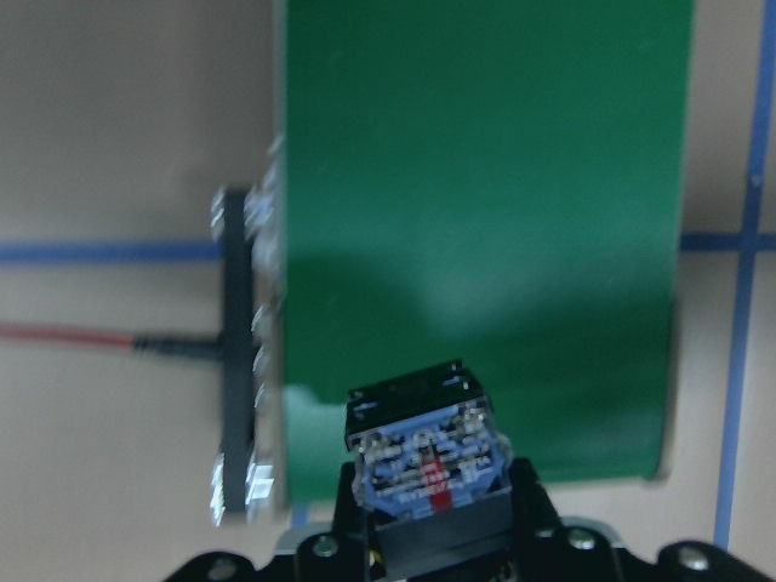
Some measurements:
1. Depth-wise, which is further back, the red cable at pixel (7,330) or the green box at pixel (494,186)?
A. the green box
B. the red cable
B.
